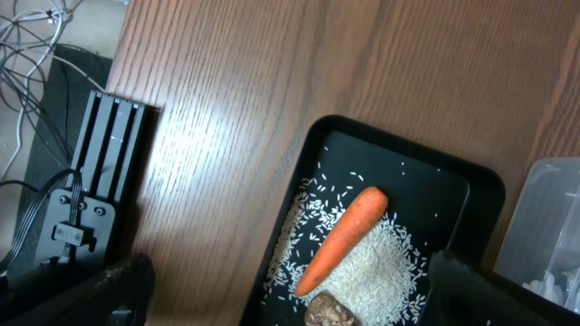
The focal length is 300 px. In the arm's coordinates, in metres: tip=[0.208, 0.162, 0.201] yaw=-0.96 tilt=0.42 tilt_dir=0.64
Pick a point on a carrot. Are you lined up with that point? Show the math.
Carrot: pixel (359, 218)
Spot straight below the gripper: (293, 190)
Gap right in the picture ≈ 0.062 m
Gap up in the picture ≈ -0.024 m
Picture right, in the arm's axes = (cos(yaw), sin(yaw)) = (cos(-0.96), sin(-0.96)) = (0.574, -0.819)
Picture up, in the arm's axes = (-sin(yaw), cos(yaw)) = (0.819, 0.574)
Move = gap right * picture right + gap up * picture up = 0.062 * (0.574, -0.819) + (-0.024) * (0.819, 0.574) = (0.016, -0.065) m
Target = tip + move = (0.208, 0.162) + (0.016, -0.065) = (0.224, 0.097) m
Distance to move = sqrt(0.016^2 + (-0.065)^2) = 0.067 m
Lined up (within 0.02 m)? 0.067 >= 0.02, so no
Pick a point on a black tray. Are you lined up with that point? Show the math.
Black tray: pixel (446, 193)
Spot straight below the gripper: (293, 190)
Gap right in the picture ≈ 0.156 m
Gap up in the picture ≈ -0.003 m
Picture right, in the arm's axes = (cos(yaw), sin(yaw)) = (cos(-0.96), sin(-0.96)) = (0.574, -0.819)
Picture up, in the arm's axes = (-sin(yaw), cos(yaw)) = (0.819, 0.574)
Move = gap right * picture right + gap up * picture up = 0.156 * (0.574, -0.819) + (-0.003) * (0.819, 0.574) = (0.087, -0.129) m
Target = tip + move = (0.208, 0.162) + (0.087, -0.129) = (0.295, 0.033) m
Distance to move = sqrt(0.087^2 + (-0.129)^2) = 0.156 m
Lined up (within 0.02 m)? 0.156 >= 0.02, so no
